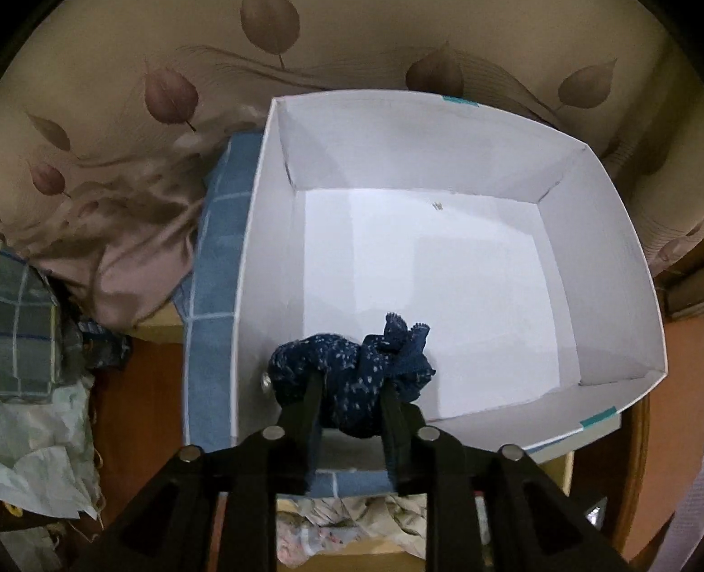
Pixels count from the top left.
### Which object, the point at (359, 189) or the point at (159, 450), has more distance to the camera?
For the point at (359, 189) versus the point at (159, 450), the deeper object is the point at (159, 450).

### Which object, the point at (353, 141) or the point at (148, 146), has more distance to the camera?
For the point at (353, 141) versus the point at (148, 146), the deeper object is the point at (148, 146).

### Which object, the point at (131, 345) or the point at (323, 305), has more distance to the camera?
For the point at (131, 345) versus the point at (323, 305), the deeper object is the point at (131, 345).

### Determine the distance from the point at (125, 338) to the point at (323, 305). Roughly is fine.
Measured in 3D, the distance from the point at (125, 338) to the point at (323, 305) is 780 millimetres.

